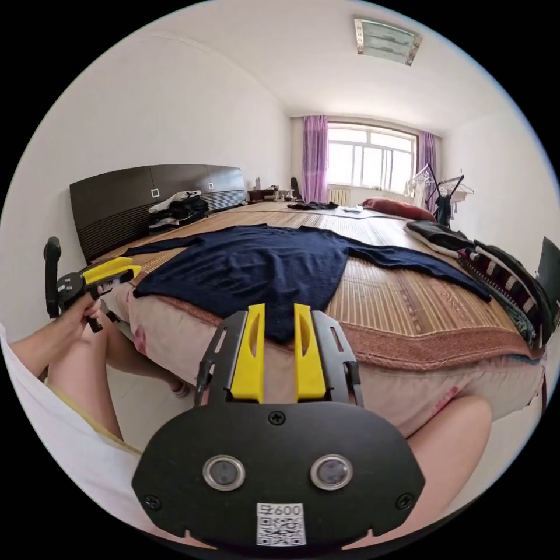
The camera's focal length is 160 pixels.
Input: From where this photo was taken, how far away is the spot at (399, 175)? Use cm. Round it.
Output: 326 cm
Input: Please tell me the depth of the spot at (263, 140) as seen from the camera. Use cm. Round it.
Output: 272 cm
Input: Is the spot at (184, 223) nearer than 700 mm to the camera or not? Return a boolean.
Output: false
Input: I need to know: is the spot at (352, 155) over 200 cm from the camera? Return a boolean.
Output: true
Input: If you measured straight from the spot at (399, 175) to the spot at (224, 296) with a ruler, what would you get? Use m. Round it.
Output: 5.56 m
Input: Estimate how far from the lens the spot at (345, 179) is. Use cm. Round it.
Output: 406 cm
